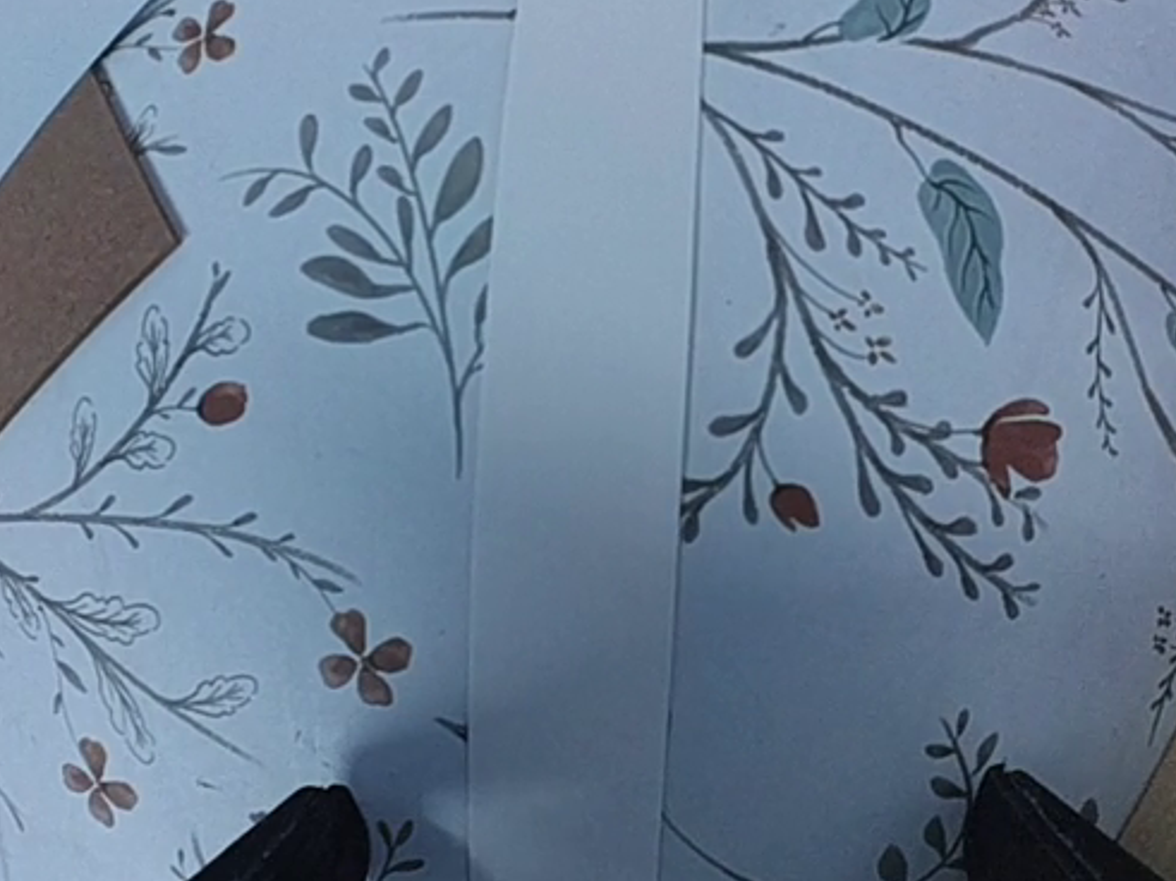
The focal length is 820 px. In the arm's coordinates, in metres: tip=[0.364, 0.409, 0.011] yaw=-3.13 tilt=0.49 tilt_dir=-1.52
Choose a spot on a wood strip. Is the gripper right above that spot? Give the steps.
Wood strip: pixel (75, 228)
Going straight down, the gripper lands at: (662, 827)
Gap right in the image ≈ -0.085 m
Gap up in the image ≈ 0.083 m
Image right, in the arm's axes = (cos(yaw), sin(yaw)) = (cos(-3.13), sin(-3.13)) = (-1.000, -0.012)
Image up, in the arm's axes = (-sin(yaw), cos(yaw)) = (0.012, -1.000)
Move = gap right × image right + gap up × image up = -0.085 × (-1.000, -0.012) + 0.083 × (0.012, -1.000) = (0.086, -0.082) m
Target = tip + move = (0.364, 0.409) + (0.086, -0.082) = (0.450, 0.327) m
Distance to move = √(0.086² + (-0.082)²) = 0.119 m
Lined up (within 0.02 m)? 0.119 ≥ 0.02, so no
